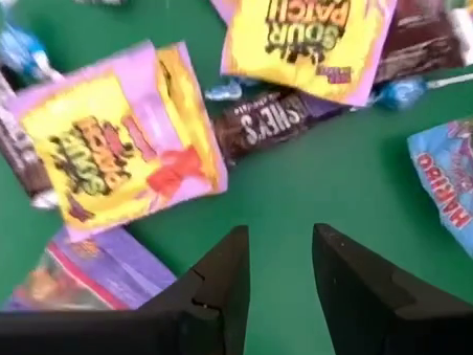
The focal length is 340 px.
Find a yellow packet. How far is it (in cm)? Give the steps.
Pixel: (303, 45)
Edges: (232, 18), (380, 54)
Span in pixels = sqrt((380 - 232)**2 + (54 - 18)**2) = 152 px
Actual span ~ 7.3 cm
Depth = focal length * actual span / span in pixels = 340 * 7.3 / 152 = 16.3 cm
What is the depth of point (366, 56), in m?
0.16
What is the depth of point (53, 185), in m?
0.17
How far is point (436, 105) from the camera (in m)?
0.20
